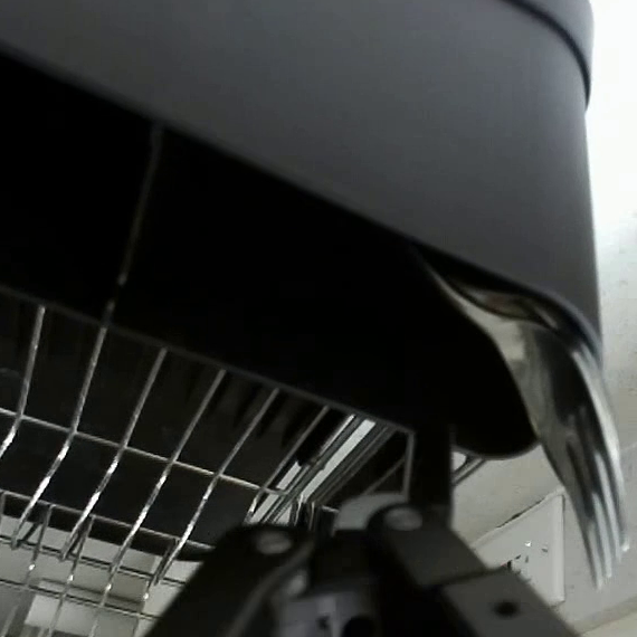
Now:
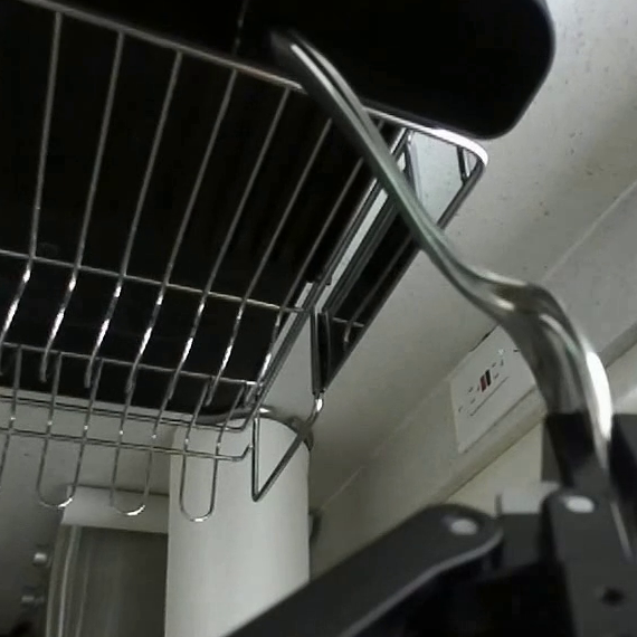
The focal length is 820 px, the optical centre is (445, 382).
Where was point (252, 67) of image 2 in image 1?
[131, 335]
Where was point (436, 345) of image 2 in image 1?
[458, 516]
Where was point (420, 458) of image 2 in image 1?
hidden
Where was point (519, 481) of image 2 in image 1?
out of view
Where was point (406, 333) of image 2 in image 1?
hidden
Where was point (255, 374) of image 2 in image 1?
hidden
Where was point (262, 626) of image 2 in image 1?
on the gripper
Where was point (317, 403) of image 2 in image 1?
hidden
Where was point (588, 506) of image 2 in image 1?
on the gripper
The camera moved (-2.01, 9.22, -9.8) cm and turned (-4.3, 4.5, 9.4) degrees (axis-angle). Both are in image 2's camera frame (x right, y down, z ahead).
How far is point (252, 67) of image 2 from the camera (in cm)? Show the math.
In image 1: (131, 335)
Lens distortion: small
Without the rotation = (131, 335) rotated by (4.3, -4.5, -9.4) degrees = (44, 330)
Disparity in y = 330 - 67 = 263 px
Pixels from centre = 330 - 382 = -52 px
Depth = (focal length * move down - pixels from centre * move ahead) / disparity = (820 * 9.22 - (-52) * (-9.8)) / 263 = (7560.4 - 509.6) / 263 = 7050.8 / 263 = 26.8 cm
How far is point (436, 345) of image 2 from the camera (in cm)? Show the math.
In image 1: (458, 516)
Lens distortion: small
Without the rotation = (458, 516) rotated by (4.3, -4.5, -9.4) degrees = (411, 455)
Disparity in y = 455 - 345 = 110 px
Pixels from centre = 455 - 382 = 73 px
Depth = (focal length * move down - pixels from centre * move ahead) / disparity = (820 * 9.22 - 73 * (-9.8)) / 110 = (7560.4 - (-715.4)) / 110 = 8275.8 / 110 = 75.2 cm
